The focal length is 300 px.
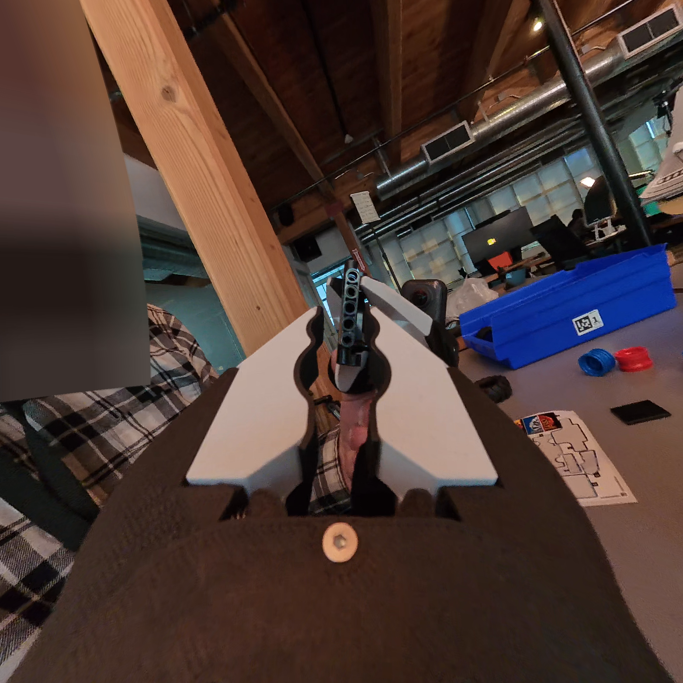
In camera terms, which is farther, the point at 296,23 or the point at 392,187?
the point at 392,187

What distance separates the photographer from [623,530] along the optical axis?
0.626ft

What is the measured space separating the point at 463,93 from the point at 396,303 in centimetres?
597.5

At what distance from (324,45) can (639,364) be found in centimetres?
383.0

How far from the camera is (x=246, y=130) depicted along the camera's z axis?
3379mm

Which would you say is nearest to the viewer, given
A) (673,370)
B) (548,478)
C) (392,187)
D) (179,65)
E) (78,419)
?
(548,478)

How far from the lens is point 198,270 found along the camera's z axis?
398.8 cm

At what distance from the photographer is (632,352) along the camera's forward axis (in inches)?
14.31

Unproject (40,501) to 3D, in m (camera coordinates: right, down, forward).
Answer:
(-0.171, 0.091, 0.171)

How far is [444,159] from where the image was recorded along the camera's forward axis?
4500 mm

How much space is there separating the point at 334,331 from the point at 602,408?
13.360 ft

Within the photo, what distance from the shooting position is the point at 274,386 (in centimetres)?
8.6

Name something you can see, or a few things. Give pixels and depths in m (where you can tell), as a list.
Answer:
- black plate (641,412): 0.279 m
- instruction sheet (576,454): 0.271 m
- black tyre (493,389)
- blue bin (564,308): 0.483 m

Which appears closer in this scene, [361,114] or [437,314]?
[437,314]

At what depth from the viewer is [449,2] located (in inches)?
115.56

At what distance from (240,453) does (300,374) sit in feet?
0.102

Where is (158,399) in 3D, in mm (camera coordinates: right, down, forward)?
(-169, 54, 276)

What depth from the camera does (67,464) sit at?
19.5 centimetres
